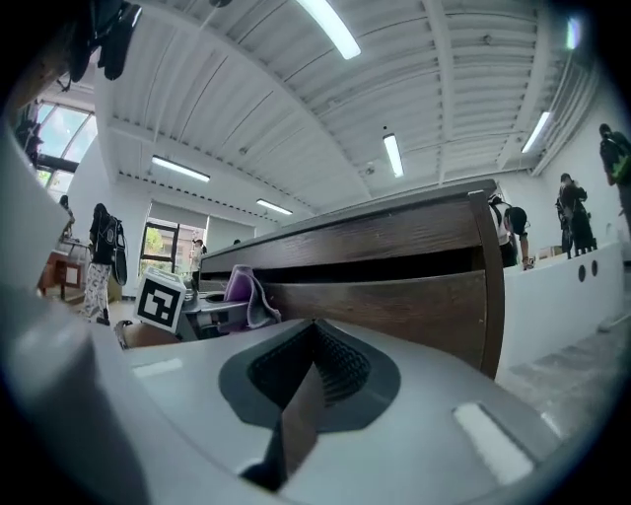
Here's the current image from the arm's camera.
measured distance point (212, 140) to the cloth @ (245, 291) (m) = 3.032
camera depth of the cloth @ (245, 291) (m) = 0.248
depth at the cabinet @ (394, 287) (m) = 0.142
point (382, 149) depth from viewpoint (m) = 2.430
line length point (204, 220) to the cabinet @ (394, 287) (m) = 5.163
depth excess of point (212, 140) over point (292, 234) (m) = 1.715
